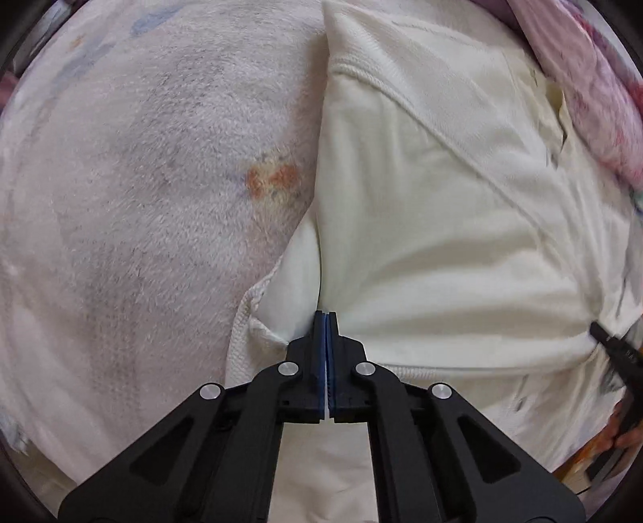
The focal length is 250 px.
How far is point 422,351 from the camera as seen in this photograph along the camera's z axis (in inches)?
5.44

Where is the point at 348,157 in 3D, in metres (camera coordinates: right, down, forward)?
(0.014, -0.059, 0.126)

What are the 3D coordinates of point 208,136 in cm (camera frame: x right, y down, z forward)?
(-6.8, -7.8, 12.5)

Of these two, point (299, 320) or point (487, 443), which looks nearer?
point (487, 443)

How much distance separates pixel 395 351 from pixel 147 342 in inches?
5.80

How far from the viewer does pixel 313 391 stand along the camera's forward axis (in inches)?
2.90

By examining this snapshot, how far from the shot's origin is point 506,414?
15.6cm

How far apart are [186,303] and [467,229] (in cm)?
17.7

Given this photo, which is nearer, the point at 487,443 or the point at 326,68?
the point at 487,443

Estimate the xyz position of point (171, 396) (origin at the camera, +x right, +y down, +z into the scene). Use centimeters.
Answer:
(-9.4, 8.1, 12.0)

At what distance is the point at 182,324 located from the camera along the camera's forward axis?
12.3 centimetres

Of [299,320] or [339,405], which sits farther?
[299,320]

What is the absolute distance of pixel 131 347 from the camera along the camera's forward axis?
0.375 ft

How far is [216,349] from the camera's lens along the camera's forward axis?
0.13 meters

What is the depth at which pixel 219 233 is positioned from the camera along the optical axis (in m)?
0.13

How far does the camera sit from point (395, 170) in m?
0.14

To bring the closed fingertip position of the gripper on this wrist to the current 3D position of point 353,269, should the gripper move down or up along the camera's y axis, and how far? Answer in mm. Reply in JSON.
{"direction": "up", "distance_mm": 33}

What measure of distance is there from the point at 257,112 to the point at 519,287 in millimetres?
224

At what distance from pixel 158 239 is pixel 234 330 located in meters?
0.07

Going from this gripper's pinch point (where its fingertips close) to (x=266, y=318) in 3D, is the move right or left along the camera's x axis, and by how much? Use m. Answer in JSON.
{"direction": "left", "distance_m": 0.026}

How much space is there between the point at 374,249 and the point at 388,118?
0.08 metres

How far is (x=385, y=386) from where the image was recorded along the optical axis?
72 millimetres

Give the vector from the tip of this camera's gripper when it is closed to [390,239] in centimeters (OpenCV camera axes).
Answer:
(3.8, -4.9, 0.6)

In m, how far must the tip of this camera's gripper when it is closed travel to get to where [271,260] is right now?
0.05

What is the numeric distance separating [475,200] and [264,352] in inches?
6.53
